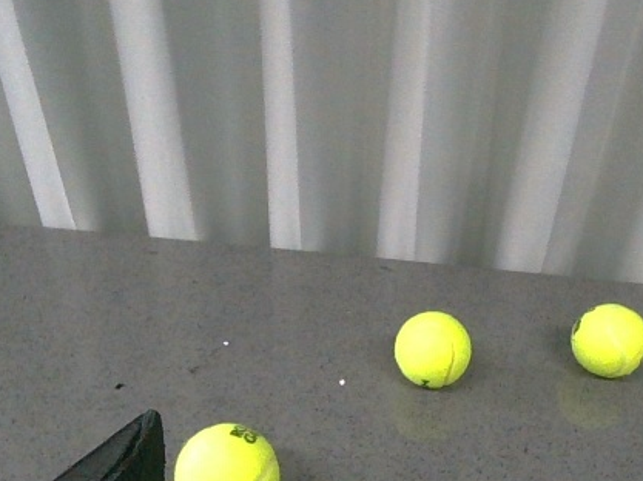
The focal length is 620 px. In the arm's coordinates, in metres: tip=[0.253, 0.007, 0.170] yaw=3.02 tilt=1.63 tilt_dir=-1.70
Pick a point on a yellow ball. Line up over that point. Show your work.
Yellow ball: pixel (227, 474)
Where the gripper would land: below the image
Offset right in the image ≈ -0.078 m
Offset up in the image ≈ 0.209 m
Image right, in the arm's axes = (cos(yaw), sin(yaw)) = (cos(3.02), sin(3.02)) = (-0.993, 0.121)
Image up, in the arm's axes = (-sin(yaw), cos(yaw)) = (-0.121, -0.993)
Move = offset right · image right + offset up · image up = -0.078 · (-0.993, 0.121) + 0.209 · (-0.121, -0.993) = (0.052, -0.217) m
Target = tip + move = (0.253, 0.007) + (0.052, -0.217) = (0.305, -0.210) m
Length of the move = √(0.052² + (-0.217)²) = 0.223 m
Lined up before the move (within 0.02 m)? 0.223 ≥ 0.02, so no
